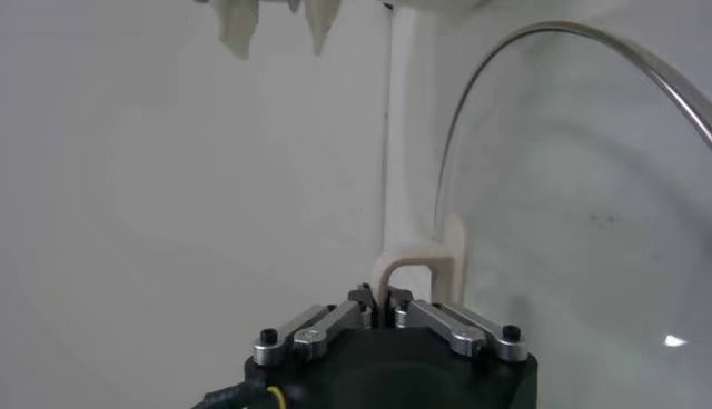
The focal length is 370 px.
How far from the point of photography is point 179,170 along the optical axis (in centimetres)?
58.4

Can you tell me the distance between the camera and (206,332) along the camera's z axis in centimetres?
63.5

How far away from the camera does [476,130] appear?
0.970ft

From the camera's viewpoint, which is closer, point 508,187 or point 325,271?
point 508,187

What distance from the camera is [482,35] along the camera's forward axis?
0.284 meters

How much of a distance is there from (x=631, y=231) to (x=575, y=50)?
0.318 ft

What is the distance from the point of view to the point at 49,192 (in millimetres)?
561

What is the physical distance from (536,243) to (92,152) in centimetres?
63.1

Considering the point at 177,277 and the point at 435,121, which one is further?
the point at 177,277

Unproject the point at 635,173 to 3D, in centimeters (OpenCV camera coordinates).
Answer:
(12.0, -1.5, 15.7)

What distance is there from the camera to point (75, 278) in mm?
589

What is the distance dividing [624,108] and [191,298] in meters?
0.644

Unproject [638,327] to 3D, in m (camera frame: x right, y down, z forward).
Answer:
(0.119, 0.051, 0.155)

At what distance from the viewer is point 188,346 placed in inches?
24.99

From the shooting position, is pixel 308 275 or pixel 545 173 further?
pixel 308 275

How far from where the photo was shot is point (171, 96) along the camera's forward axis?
56.3cm

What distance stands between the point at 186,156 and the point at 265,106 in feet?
0.490
